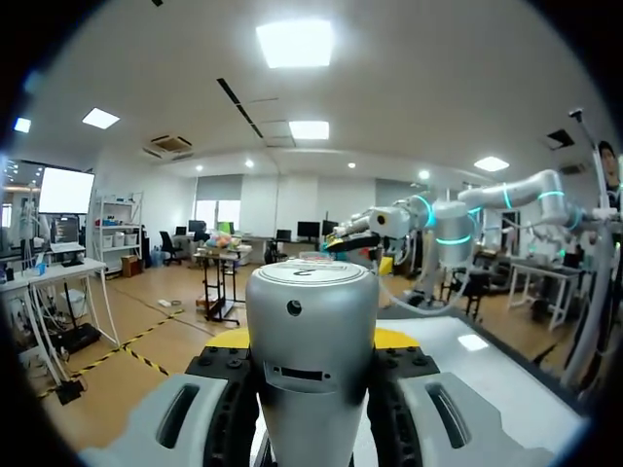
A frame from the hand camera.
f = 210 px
Is the point at (335, 133) located more distant from the camera compared to the point at (406, 159)? Write 1 for yes and 0 for no.

0

Is the point at (494, 231) located more distant from the camera compared to the point at (182, 305)? Write 1 for yes and 0 for no.

1

Is the point at (394, 135) located more distant from the camera compared to the point at (352, 102)? Write 1 for yes and 0 for no.

1

What's the length of the vector from the point at (406, 159) to the point at (182, 305)? (Unit: metres)

4.7

